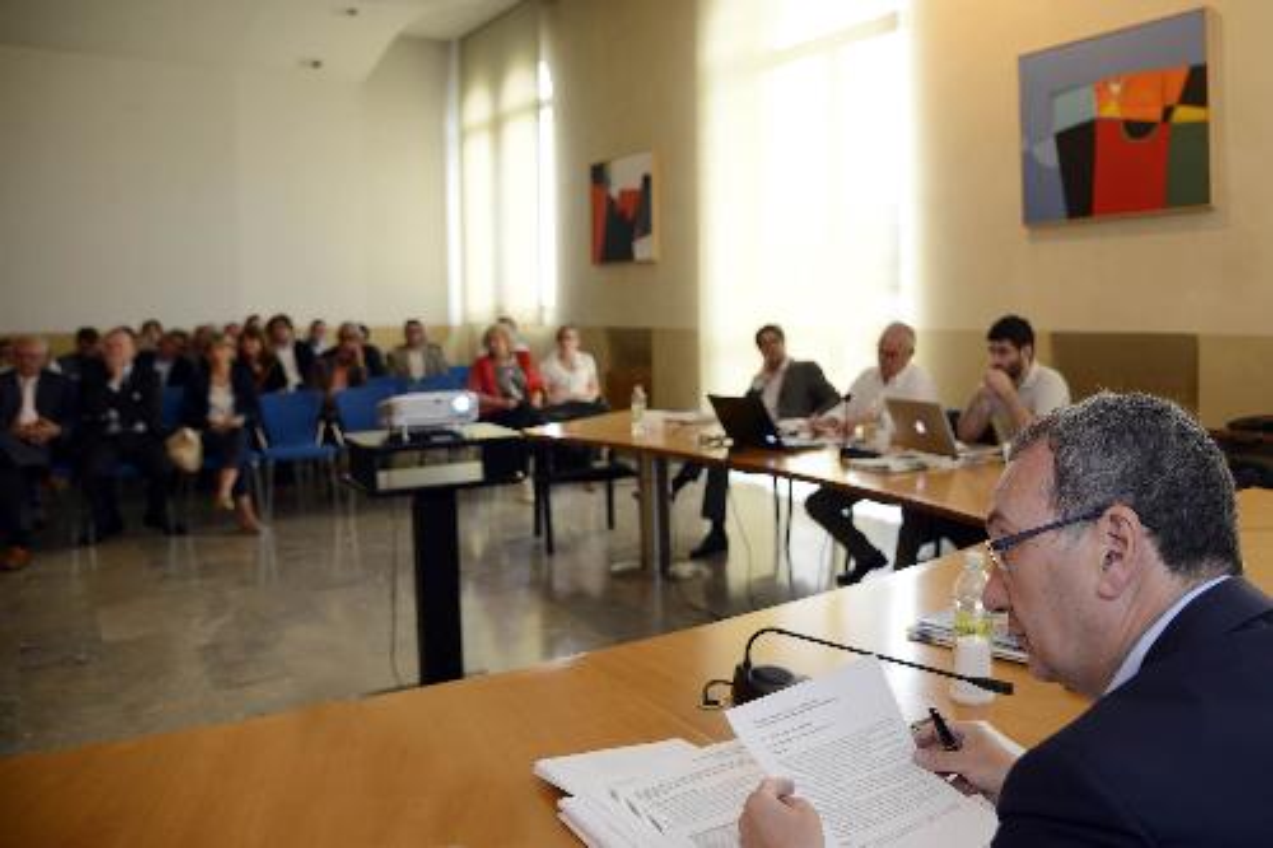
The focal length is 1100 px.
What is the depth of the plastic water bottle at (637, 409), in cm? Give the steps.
Edges: (638, 383), (638, 433)
Physical size ≈ 26.9 cm
Size in pixels = 433 − 383 = 50 px
Distance = focal length × physical size / size in pixels = 1100 × 26.9 / 50 = 591.8 cm
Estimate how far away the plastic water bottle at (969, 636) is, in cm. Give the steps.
Edges: (967, 549), (972, 706)
Physical size ≈ 28.5 cm
Size in pixels = √((972 − 967)² + (706 − 549)²) = 157 px
Distance = focal length × physical size / size in pixels = 1100 × 28.5 / 157 = 199.7 cm
